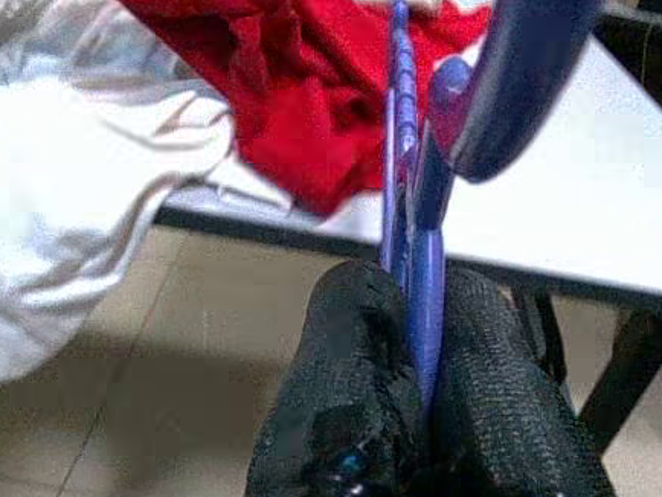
Give the depth of point (34, 448) relative to the camera. Tell me briefly.
=> Approximately 913mm.
Determine whether point (246, 221) is positioned farther from the camera than point (150, 487).
=> No
How far does the camera sit from point (266, 31)? Answer in a sentence.
=> The camera is 321mm from point (266, 31).
Quick one: depth of point (20, 272)? Tell me briefly.
=> About 325mm from the camera.
Would you say point (80, 311) lies more than 700mm from where the camera is?
=> No
How far away from the viewer does point (72, 205) sit? Tell me briefly.
=> 316mm or so.
